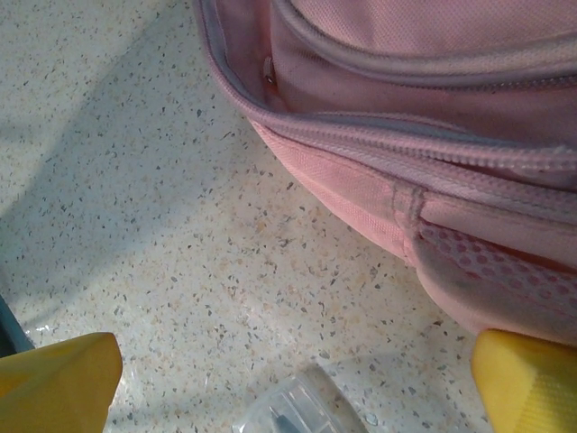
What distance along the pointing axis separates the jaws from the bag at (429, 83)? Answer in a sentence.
The gripper's remaining advance to be level with the bag is 0.044 m.
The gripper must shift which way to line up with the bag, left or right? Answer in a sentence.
The lateral correction needed for the bag is to the right.
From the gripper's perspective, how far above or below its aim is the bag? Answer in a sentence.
In gripper coordinates, the vertical delta from the gripper's pointing axis to the bag is 0.062 m up.
